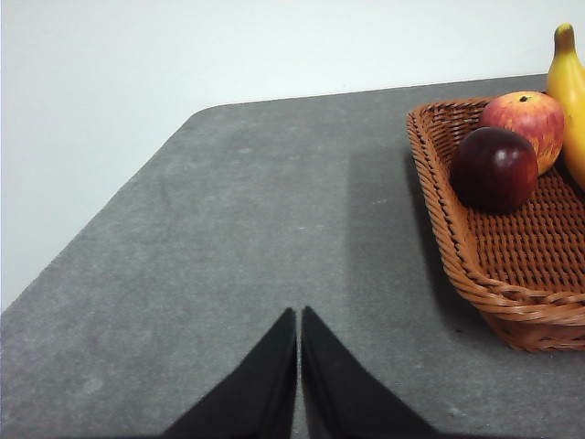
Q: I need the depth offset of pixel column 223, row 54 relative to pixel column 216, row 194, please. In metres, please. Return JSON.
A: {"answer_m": 0.233}
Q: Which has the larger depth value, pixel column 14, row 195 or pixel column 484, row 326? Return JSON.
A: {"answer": "pixel column 14, row 195"}
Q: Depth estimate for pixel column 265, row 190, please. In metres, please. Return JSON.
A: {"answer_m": 0.451}
